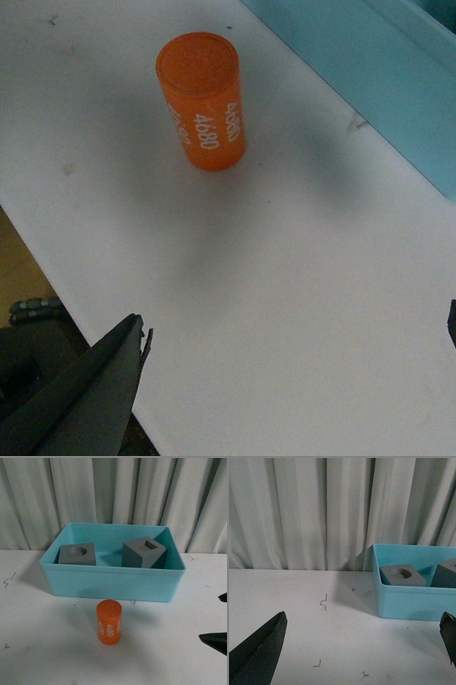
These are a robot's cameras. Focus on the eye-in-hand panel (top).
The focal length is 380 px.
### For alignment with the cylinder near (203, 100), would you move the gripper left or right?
Left

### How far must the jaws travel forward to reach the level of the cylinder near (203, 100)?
Around 5.3 inches

